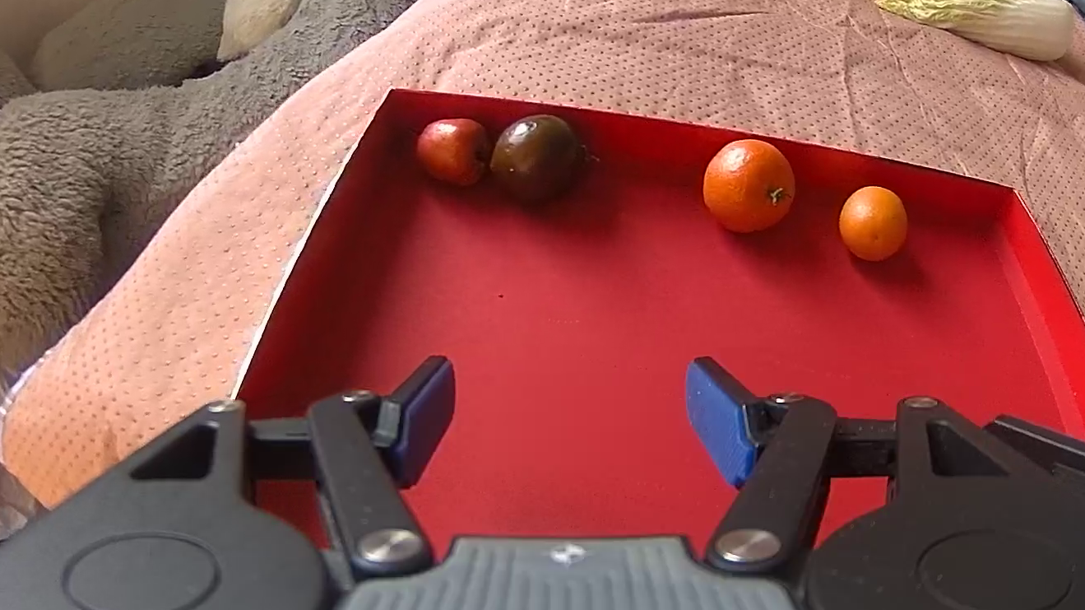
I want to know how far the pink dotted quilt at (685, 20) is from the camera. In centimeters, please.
Approx. 39.7 centimeters
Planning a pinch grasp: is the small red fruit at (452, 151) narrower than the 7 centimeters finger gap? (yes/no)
Yes
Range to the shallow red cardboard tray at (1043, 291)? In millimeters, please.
Approx. 238 millimeters
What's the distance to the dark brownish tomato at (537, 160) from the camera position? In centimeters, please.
Approx. 24.8 centimeters
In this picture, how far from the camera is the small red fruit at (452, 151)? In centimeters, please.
Approx. 25.3 centimeters
